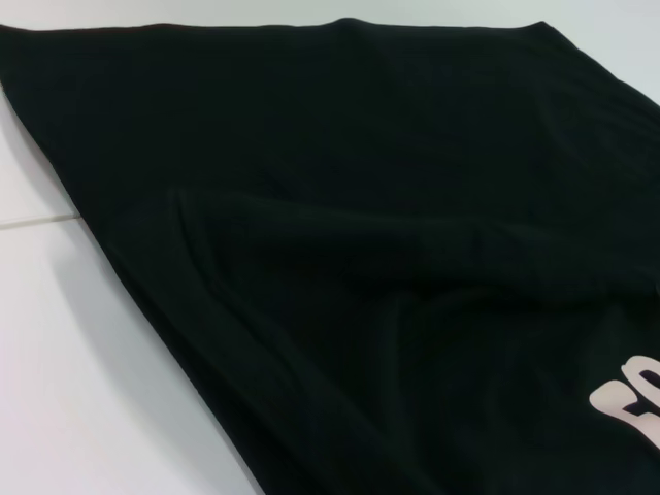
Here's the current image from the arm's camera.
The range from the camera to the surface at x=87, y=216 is 296 millimetres.
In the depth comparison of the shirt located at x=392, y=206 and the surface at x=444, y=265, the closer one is the surface at x=444, y=265.
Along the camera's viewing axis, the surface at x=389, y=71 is 471 millimetres out.
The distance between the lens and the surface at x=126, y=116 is 362 millimetres.
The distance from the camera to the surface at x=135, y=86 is 386 millimetres.
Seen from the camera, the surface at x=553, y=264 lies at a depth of 329 millimetres.
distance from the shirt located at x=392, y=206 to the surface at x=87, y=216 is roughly 165 millimetres
